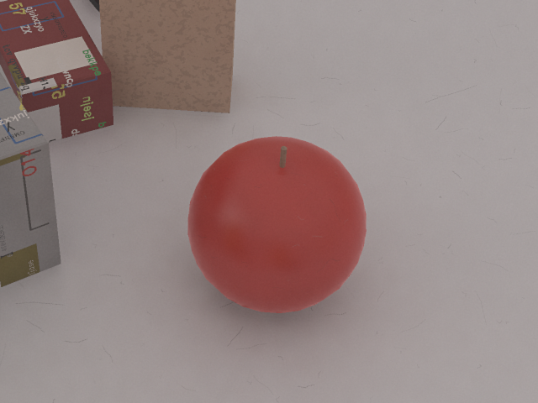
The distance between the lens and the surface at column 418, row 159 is 24.1 in.
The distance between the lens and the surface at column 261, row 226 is 19.2 in.
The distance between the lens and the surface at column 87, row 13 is 26.7 in.
